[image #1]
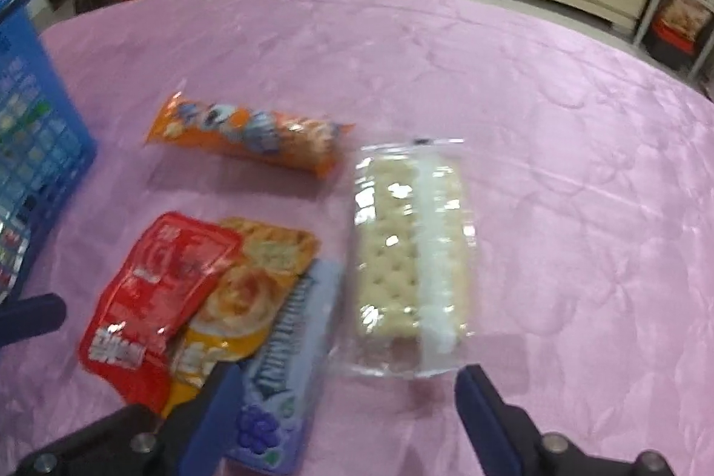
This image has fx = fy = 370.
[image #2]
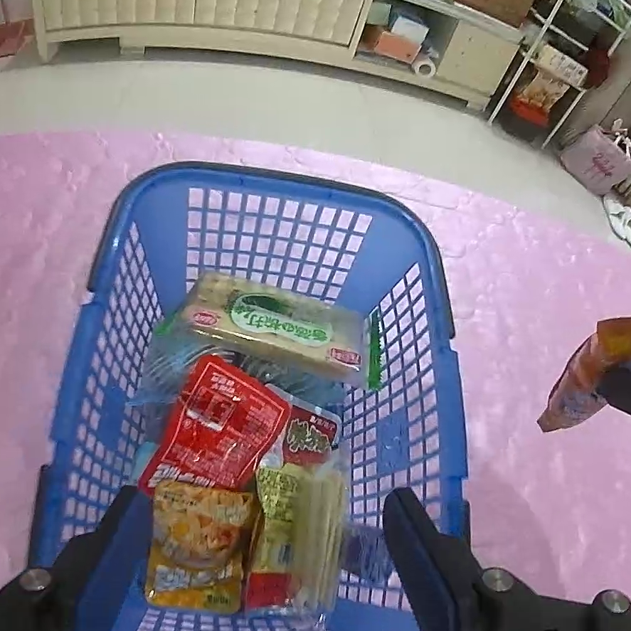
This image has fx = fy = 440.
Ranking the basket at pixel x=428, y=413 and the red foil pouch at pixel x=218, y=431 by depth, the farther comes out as the red foil pouch.
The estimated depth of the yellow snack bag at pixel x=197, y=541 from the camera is 24 centimetres.
